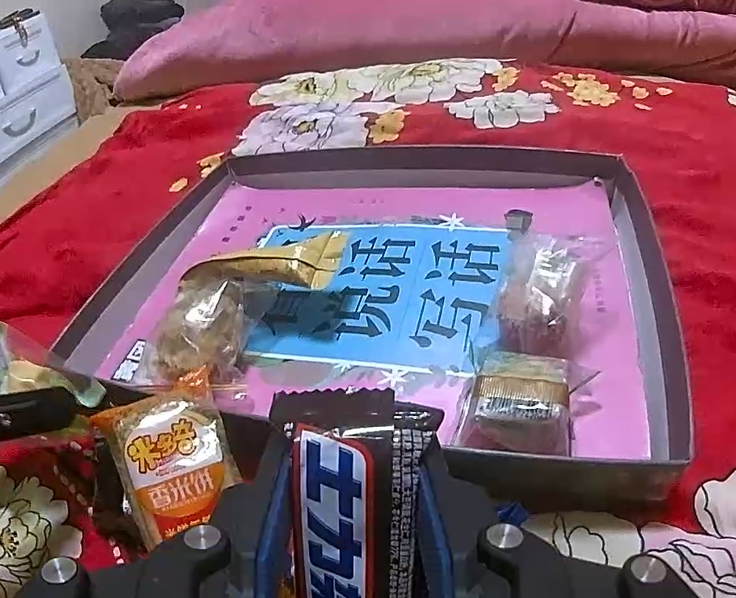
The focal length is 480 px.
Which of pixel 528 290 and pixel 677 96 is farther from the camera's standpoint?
pixel 677 96

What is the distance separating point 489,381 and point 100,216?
14.97 inches

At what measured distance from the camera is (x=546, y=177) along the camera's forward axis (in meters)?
0.306

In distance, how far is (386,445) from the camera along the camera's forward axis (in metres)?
0.097

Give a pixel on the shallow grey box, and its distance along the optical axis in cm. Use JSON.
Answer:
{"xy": [668, 322], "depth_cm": 18.1}

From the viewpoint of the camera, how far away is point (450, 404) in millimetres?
199

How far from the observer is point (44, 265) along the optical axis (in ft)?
1.139

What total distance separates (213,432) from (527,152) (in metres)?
0.261

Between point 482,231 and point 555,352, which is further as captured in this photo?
point 482,231

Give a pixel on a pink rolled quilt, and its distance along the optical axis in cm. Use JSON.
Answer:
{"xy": [440, 23], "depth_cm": 57.9}

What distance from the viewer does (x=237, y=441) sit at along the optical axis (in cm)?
18.2

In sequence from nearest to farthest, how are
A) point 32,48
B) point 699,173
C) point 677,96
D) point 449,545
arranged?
point 449,545, point 699,173, point 677,96, point 32,48

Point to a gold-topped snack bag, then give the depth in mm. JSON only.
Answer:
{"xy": [213, 314], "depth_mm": 220}

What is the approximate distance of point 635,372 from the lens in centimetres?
19.0

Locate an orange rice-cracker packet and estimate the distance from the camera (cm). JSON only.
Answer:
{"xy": [177, 463], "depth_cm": 14.9}

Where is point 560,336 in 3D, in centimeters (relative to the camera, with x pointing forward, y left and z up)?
(18.9, -8.0, -1.5)

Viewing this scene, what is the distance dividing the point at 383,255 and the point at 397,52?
425 mm

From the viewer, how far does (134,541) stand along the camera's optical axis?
6.54 inches

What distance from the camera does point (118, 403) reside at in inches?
7.82

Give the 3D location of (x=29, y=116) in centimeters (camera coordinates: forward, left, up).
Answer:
(121.8, 110.7, 61.9)

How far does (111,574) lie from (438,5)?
2.388 ft
